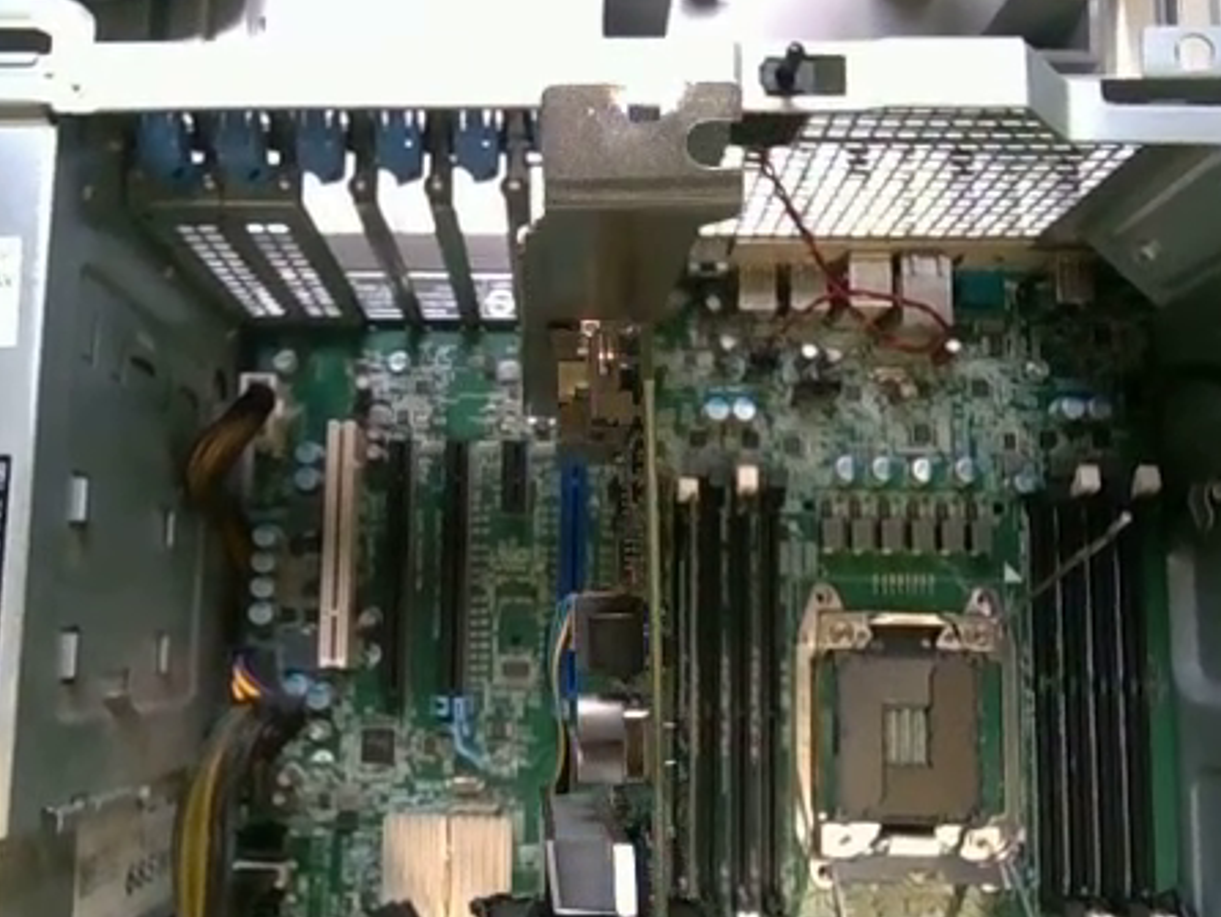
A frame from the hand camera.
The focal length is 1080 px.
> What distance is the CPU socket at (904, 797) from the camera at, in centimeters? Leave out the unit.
36.6
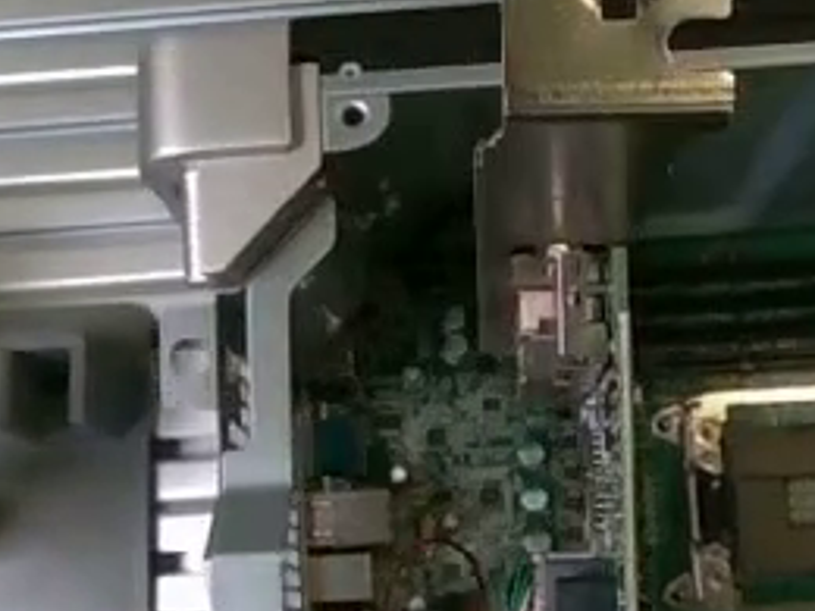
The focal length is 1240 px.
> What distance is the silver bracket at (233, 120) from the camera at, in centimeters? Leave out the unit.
27.0
